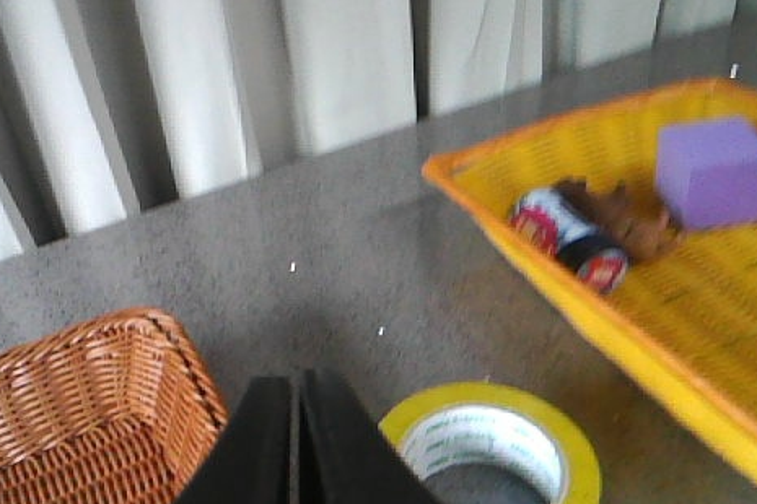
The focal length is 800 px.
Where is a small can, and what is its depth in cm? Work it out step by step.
Pixel: (546, 220)
Endpoints: (522, 198), (620, 282)
Apparent size = √((620 − 522)² + (282 − 198)²) = 129 px
Actual size ≈ 9.1 cm
Distance = focal length × actual size / apparent size = 800 × 9.1 / 129 = 56.4 cm
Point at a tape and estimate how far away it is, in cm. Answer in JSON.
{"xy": [459, 423], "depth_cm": 43.1}
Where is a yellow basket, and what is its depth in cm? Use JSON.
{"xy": [720, 325], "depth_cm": 49.1}
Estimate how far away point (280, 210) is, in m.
0.694
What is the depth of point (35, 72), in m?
0.646
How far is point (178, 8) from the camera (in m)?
0.658
